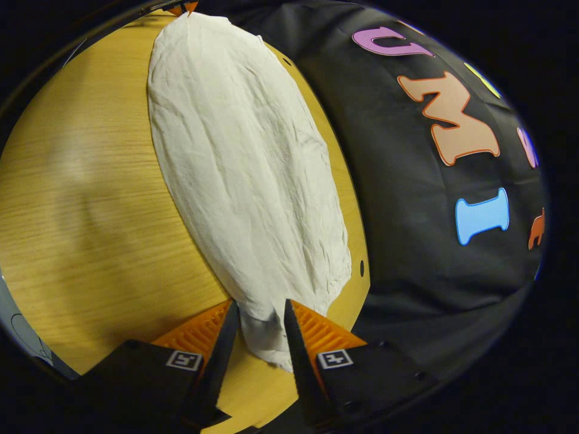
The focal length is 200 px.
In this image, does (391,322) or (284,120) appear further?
(391,322)

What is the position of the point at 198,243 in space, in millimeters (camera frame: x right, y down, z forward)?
(-61, 20, 118)

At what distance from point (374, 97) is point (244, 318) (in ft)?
2.62

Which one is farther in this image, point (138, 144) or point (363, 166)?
point (363, 166)

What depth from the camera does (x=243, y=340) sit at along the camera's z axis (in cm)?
12.9

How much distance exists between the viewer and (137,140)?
8.7 cm

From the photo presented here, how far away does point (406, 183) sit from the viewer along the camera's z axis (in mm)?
543

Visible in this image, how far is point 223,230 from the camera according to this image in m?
0.13

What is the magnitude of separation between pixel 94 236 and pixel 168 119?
0.338 ft

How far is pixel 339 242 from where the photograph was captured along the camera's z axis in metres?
0.35

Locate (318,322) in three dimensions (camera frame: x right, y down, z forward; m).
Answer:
(0.022, 0.076, 0.106)

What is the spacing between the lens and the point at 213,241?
0.12 m

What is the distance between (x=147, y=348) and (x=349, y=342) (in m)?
0.10

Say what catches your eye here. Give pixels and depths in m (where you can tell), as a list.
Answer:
- trousers (245, 163): 0.158 m
- table (82, 181)

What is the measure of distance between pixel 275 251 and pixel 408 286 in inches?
28.33

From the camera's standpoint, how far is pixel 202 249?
4.71 inches

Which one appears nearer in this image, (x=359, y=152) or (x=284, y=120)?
(x=284, y=120)

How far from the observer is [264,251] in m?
0.16
